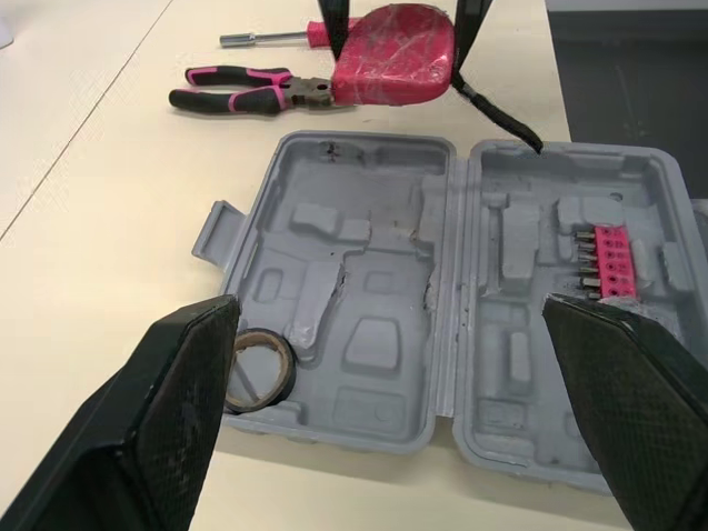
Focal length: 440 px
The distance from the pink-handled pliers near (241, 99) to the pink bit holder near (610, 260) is 28.5 cm.
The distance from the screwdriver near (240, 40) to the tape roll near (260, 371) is 33.4 cm.
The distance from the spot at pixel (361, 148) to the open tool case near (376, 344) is 13.7 cm.
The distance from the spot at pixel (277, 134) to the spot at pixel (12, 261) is 20.5 cm.
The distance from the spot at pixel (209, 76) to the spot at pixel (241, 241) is 20.1 cm.
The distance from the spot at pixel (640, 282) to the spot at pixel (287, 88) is 28.6 cm.
